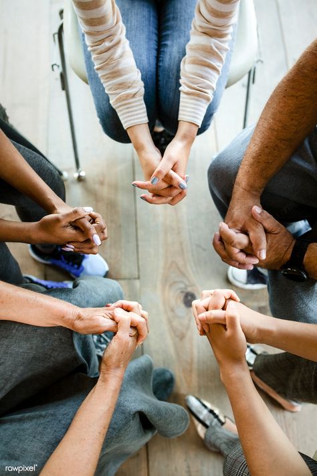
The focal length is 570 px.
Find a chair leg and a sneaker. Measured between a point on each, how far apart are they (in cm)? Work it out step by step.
Chair leg: at (68, 101), depth ~ 148.4 cm
Sneaker: at (72, 262), depth ~ 151.6 cm
Gap across the image ~ 42.0 cm
Depth gap = 151.6 - 148.4 = 3.2 cm
Distance = sqrt(gap across the image**2 + depth gap**2) = sqrt(42.0**2 + 3.2**2) = 42.1 cm
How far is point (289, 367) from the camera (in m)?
1.248
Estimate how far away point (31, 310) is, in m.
1.084
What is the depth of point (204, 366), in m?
1.452
